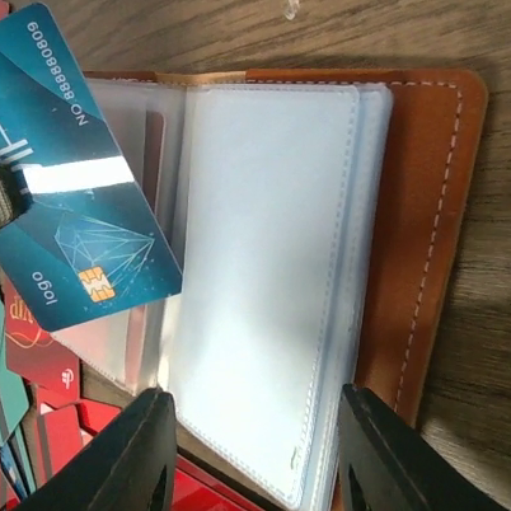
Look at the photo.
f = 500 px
### Stretching a string straight from the camera to each, which of the red VIP card at 40,359 or the blue card at 3,98 needs less string?
The blue card

### If the arm drove the camera straight at either of the red VIP card at 40,359 or the blue card at 3,98 at the same speed, which would leave more time to stop before impact?
The red VIP card

### Would turning the camera right swing it away from or toward the red VIP card at 40,359?
Away from

### Turn this photo upside down. Is the gripper then to the left or right of the blue card at 3,98?
Left

